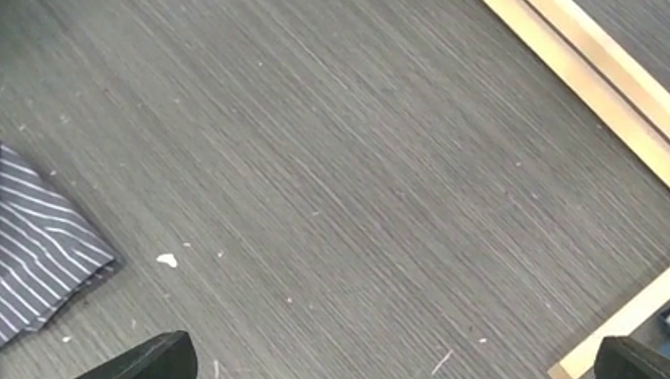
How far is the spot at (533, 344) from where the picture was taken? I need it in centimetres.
35.6 centimeters
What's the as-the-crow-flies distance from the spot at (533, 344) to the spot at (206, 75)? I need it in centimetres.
24.3 centimeters
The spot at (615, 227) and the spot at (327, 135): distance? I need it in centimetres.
17.3 centimeters
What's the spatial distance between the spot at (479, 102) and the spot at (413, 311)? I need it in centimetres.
13.7 centimeters
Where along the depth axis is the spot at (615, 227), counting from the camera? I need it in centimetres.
38.5 centimeters
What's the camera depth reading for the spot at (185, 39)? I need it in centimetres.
44.2 centimeters
